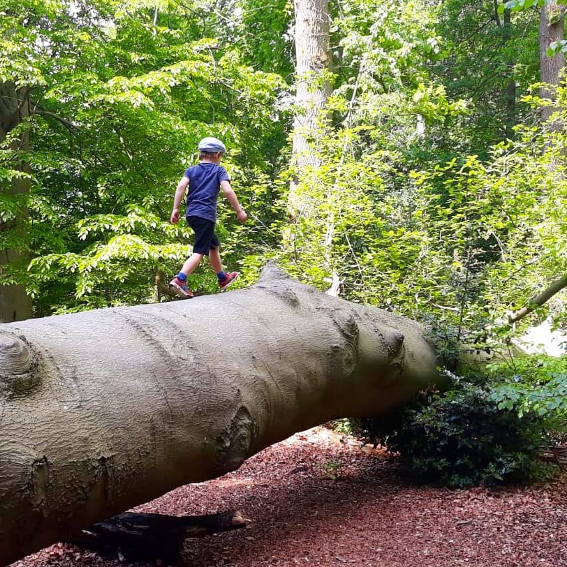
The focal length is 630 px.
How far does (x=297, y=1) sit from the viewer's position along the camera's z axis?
11.9 meters

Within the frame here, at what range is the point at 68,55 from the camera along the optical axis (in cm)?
911

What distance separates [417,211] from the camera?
6580mm

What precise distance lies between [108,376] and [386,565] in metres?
1.88

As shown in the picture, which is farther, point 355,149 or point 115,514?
point 355,149

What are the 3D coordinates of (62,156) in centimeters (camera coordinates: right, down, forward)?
(-333, -193, 942)

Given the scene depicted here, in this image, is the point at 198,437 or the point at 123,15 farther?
the point at 123,15

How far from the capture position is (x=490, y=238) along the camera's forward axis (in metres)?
9.15

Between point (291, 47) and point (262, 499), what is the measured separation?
42.1 ft

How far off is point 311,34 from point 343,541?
997 cm

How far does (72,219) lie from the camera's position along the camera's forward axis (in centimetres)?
1032

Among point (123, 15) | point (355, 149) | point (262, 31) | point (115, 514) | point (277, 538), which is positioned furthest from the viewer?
point (262, 31)

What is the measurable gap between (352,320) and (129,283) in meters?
5.80

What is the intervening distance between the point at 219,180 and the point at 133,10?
635 cm

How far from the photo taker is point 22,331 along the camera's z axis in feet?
9.14

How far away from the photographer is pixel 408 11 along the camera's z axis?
41.1 ft

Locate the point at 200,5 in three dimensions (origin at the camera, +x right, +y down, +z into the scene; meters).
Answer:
(-1.86, -6.28, 13.97)

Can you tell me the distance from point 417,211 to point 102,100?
473cm

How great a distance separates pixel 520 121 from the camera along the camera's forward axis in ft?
56.7

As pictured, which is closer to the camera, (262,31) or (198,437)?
(198,437)

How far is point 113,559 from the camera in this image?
139 inches

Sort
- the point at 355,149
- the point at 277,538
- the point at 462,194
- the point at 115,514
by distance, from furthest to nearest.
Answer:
1. the point at 355,149
2. the point at 462,194
3. the point at 277,538
4. the point at 115,514

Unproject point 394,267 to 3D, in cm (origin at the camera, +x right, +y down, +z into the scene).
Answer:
(130, -19, 741)
